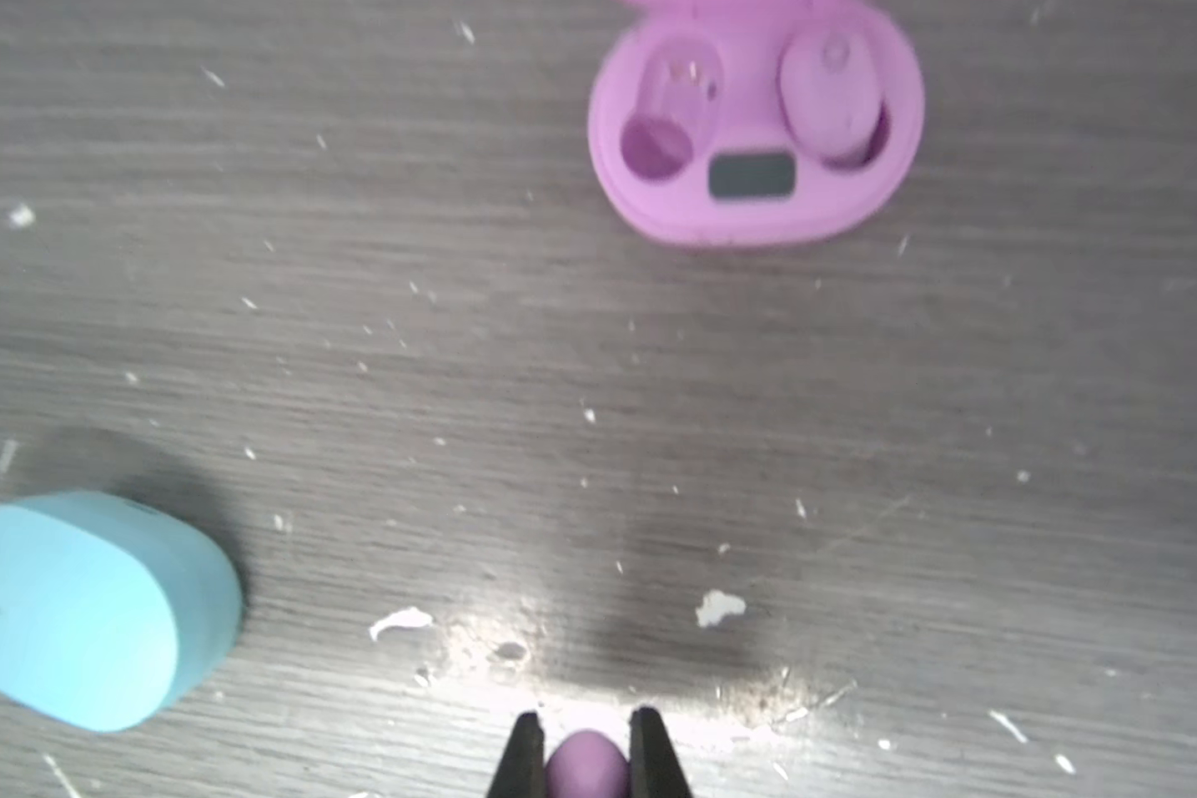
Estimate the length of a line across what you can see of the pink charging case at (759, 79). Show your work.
True size ≈ 5.6 cm
Edge pixels: (595, 79), (922, 79)
Size in the image = 922 - 595 = 327 px
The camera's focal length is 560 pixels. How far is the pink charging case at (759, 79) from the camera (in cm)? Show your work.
Depth = focal length × true size / size in the image = 560 × 5.6 / 327 = 9.6 cm
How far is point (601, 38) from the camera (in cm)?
12.0
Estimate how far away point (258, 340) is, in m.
0.134
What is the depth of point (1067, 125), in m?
0.110
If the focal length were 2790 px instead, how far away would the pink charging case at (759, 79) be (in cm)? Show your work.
Depth = focal length × true size / size in the image = 2790 × 5.6 / 327 = 47.8 cm
